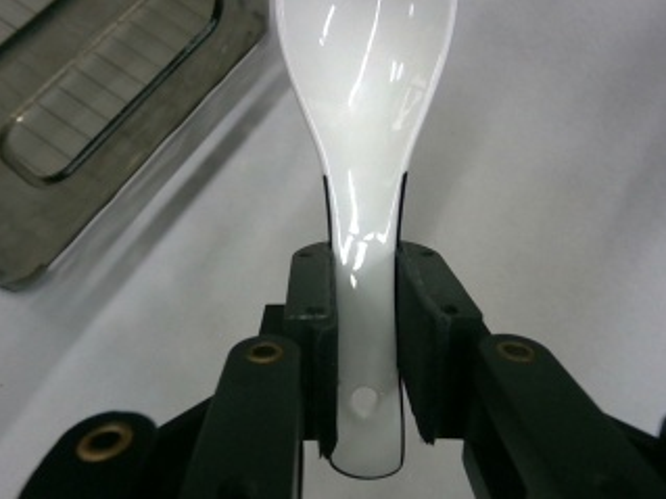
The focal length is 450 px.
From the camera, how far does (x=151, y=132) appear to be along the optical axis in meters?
0.16

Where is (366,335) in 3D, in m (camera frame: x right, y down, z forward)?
(0.006, 0.017, 0.088)

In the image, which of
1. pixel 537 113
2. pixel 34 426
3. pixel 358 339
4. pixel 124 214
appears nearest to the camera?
pixel 358 339

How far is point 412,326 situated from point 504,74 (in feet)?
0.55

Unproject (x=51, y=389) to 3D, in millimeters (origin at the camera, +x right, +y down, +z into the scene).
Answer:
(-92, 46, 145)

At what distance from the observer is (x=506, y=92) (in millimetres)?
201

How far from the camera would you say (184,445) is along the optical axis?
0.06 metres

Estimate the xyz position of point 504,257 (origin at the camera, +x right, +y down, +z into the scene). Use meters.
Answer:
(0.066, 0.003, 0.177)

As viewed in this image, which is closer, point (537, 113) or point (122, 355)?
point (122, 355)

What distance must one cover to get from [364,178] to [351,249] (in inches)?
0.56

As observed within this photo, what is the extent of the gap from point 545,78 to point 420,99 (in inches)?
5.83

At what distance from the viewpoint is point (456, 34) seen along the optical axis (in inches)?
8.17

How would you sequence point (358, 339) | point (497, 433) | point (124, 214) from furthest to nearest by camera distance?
point (124, 214), point (358, 339), point (497, 433)

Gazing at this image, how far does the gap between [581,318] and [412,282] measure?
125 mm

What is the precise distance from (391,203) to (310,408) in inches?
1.62

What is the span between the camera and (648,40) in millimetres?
219

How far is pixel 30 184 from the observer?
12.4cm

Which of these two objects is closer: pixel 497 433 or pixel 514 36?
pixel 497 433

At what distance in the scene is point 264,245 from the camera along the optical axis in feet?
0.55

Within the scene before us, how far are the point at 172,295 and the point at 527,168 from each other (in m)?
0.15

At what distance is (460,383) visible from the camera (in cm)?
7.0

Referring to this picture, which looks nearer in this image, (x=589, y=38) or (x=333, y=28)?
(x=333, y=28)

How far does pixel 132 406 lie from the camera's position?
0.15 meters
